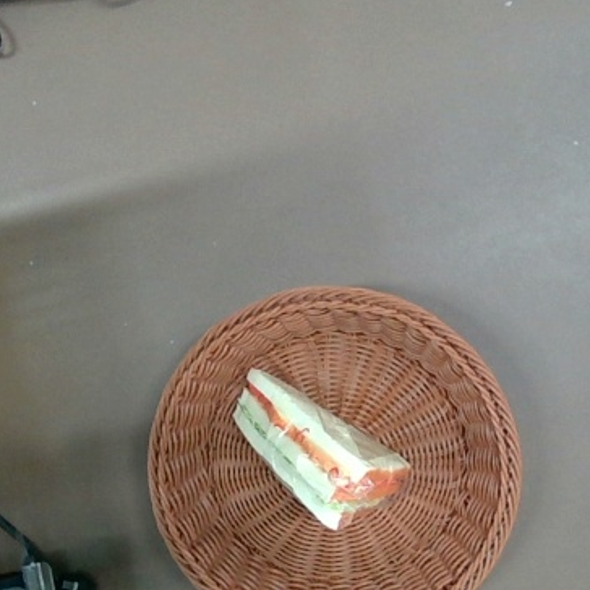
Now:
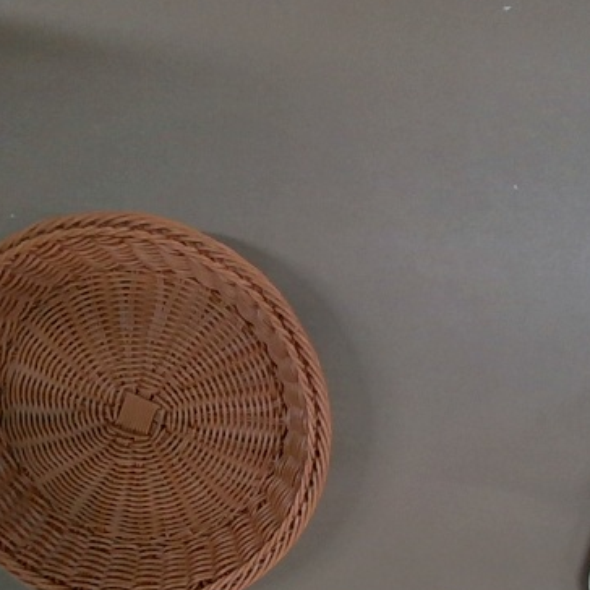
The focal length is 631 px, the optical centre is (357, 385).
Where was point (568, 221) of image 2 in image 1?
out of view
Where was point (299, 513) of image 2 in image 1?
[509, 490]
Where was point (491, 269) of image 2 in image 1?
[584, 219]
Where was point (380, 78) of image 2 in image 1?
[426, 104]
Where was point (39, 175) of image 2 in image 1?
[182, 300]
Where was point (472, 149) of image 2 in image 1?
[526, 128]
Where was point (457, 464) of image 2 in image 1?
out of view
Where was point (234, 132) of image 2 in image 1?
[324, 198]
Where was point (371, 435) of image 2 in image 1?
[537, 404]
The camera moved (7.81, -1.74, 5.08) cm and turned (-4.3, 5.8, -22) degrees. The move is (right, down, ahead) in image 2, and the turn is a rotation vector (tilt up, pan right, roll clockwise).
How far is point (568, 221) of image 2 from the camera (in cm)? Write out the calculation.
In image 1: out of view, so can't triangulate
Depth by eye: about 46.3 cm
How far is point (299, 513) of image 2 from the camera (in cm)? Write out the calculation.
In image 1: (509, 490)
Lens distortion: small
Without the rotation = (509, 490) rotated by (4.3, -5.8, 22) degrees = (403, 478)
Parallax in x = 403 - 299 = 104 px
Pixels from centre = 403 - 357 = 46 px
Depth = (focal length * move right - pixels from centre * move ahead) / parallax = (631 * 7.81 - 46 * 5.08) / 104 = (4928.11 - 233.68) / 104 = 4694.43 / 104 = 45.1 cm
